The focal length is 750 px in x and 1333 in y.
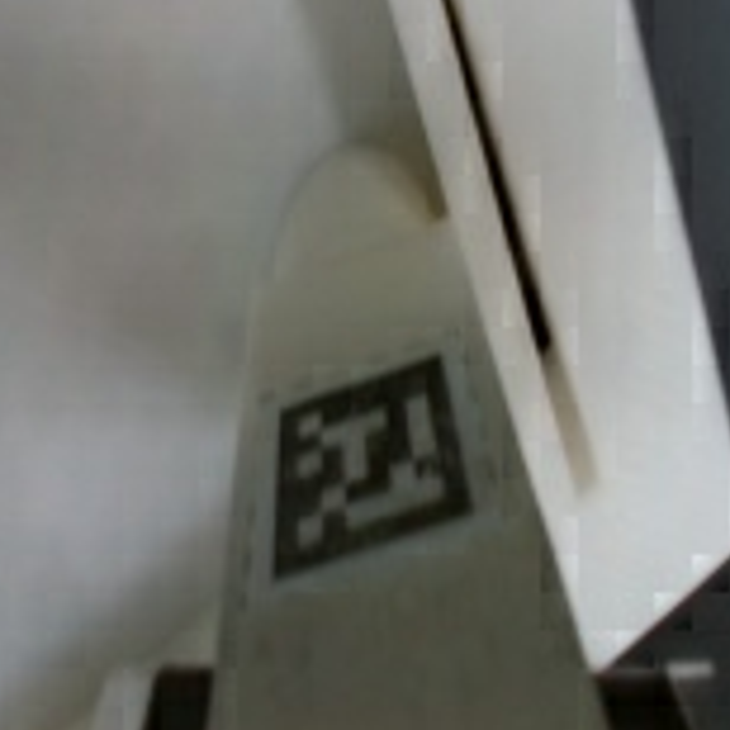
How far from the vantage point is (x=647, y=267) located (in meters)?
0.11

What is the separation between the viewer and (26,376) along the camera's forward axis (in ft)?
0.46

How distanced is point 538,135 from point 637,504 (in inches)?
1.57

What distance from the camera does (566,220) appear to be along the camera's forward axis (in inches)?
4.33

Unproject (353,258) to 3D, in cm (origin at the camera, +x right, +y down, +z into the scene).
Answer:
(-0.2, -0.8, 10.1)

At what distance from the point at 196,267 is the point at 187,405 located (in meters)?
0.02

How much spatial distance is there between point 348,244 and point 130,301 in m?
0.05

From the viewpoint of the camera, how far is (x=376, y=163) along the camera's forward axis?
12.8 cm

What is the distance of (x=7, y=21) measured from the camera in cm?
12.5

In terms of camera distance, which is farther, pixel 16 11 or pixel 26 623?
pixel 26 623

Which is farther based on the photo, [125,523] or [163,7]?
[125,523]

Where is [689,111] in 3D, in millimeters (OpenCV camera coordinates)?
(59, -26, 135)

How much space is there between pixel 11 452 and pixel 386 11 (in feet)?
0.28

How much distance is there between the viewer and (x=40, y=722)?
159mm

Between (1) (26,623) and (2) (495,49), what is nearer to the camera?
(2) (495,49)

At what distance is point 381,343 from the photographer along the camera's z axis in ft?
0.29

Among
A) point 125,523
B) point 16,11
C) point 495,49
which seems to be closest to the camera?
point 495,49

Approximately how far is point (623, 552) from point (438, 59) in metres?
0.06

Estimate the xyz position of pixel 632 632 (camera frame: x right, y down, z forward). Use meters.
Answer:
(0.045, 0.025, 0.128)

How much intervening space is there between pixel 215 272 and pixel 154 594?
4.2 centimetres

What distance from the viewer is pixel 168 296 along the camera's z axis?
0.14m

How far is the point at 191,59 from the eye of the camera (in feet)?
0.42

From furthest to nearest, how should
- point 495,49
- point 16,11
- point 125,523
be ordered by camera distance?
point 125,523, point 16,11, point 495,49
